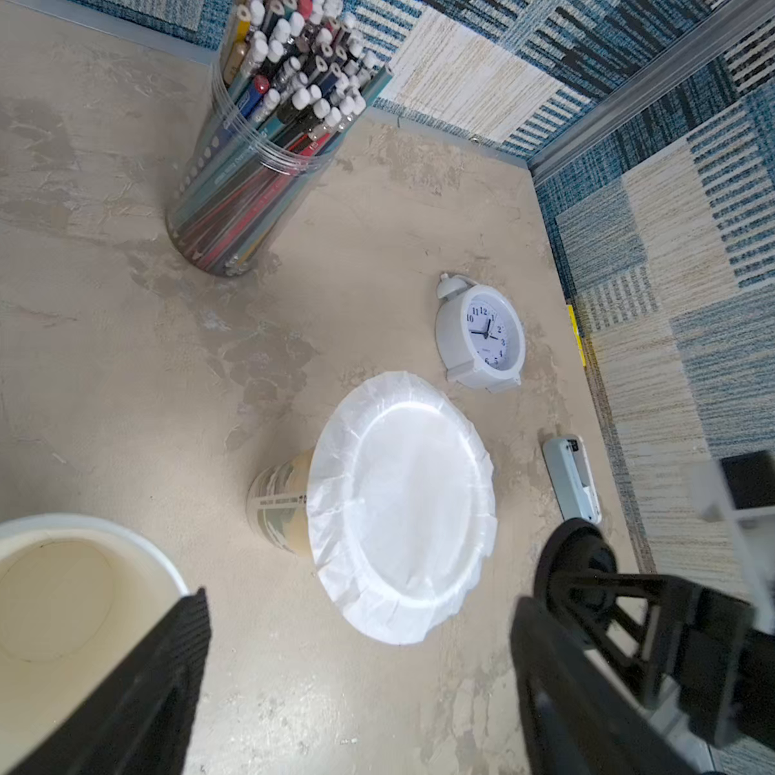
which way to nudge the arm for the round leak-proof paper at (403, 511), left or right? Right
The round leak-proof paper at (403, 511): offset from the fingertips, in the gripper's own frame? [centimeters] 1.9 cm right, 5.5 cm down, 9.1 cm forward
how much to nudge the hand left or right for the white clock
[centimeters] 13.9 cm right
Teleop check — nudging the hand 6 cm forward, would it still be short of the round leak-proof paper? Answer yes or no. Yes
